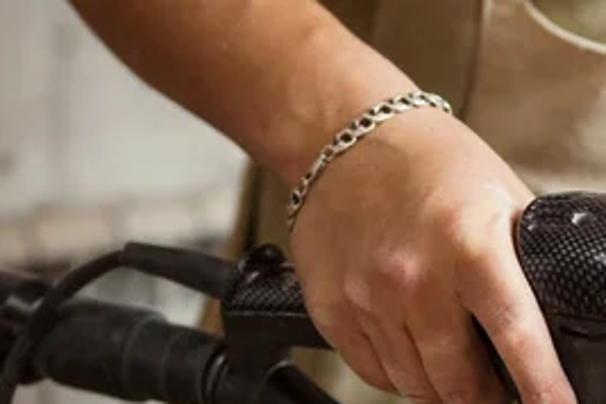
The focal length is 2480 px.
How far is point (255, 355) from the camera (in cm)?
112.4
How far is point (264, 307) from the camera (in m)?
1.108
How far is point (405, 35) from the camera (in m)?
1.284
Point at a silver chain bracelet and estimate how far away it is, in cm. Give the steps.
Pixel: (355, 137)
Opposite edges: (287, 200), (427, 91)
Apparent size = sqrt((427 - 287)**2 + (200 - 91)**2) = 177 px
Physical size ~ 7.9 cm
Depth = focal length * physical size / apparent size = 2480 * 7.9 / 177 = 110.7 cm
